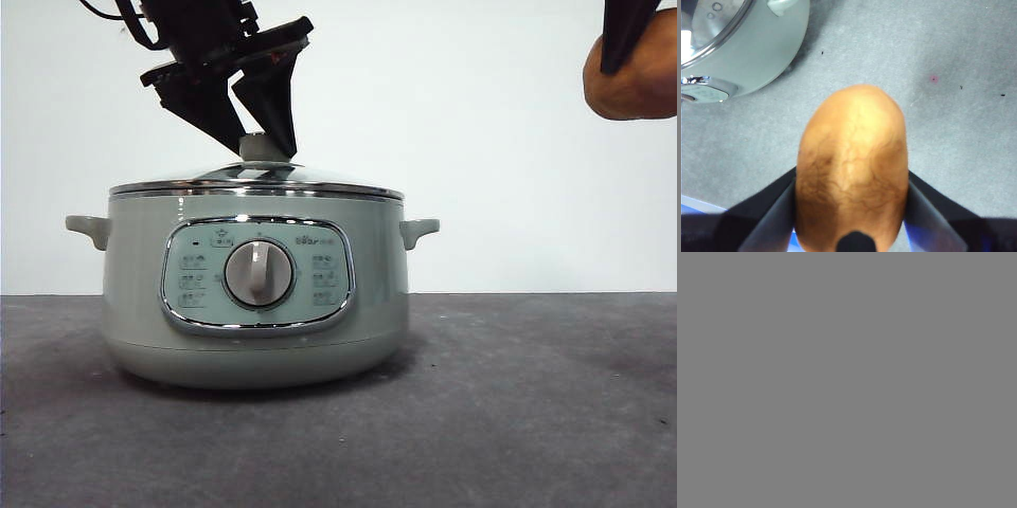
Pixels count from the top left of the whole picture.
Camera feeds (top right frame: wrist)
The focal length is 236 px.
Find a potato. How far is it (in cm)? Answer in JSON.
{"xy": [851, 168], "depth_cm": 8.6}
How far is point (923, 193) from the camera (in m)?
0.10
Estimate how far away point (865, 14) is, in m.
0.34
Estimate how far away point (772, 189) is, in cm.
9.7
